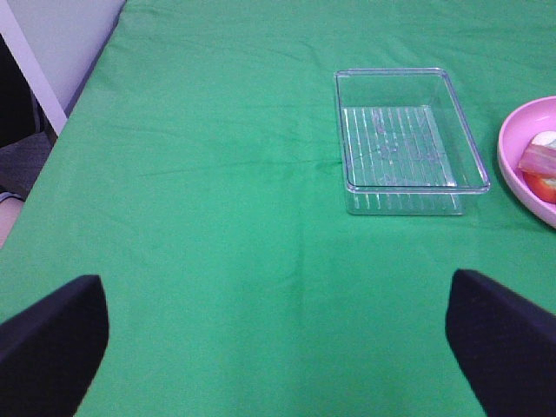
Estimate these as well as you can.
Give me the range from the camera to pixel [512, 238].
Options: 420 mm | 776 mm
420 mm
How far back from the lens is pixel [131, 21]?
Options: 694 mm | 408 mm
694 mm
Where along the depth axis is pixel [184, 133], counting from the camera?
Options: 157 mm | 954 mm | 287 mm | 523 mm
523 mm
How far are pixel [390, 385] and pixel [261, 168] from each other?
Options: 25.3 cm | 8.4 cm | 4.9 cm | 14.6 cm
25.3 cm
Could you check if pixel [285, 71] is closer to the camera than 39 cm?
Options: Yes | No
No
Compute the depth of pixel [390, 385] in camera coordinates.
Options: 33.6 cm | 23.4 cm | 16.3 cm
33.6 cm
